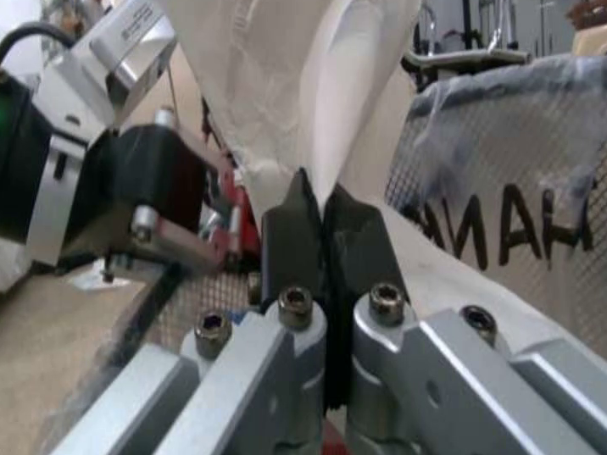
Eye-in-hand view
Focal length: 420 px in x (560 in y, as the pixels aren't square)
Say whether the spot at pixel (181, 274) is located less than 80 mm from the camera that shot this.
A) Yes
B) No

B

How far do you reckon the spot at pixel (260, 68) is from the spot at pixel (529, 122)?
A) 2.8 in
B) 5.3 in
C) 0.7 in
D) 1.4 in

B

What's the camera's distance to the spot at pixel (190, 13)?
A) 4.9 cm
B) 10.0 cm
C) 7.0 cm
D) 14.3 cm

D

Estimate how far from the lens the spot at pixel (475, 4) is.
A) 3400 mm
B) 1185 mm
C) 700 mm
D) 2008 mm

A

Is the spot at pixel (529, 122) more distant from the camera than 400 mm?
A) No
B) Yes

A

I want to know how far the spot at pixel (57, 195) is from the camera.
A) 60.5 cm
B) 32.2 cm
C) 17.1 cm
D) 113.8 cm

C

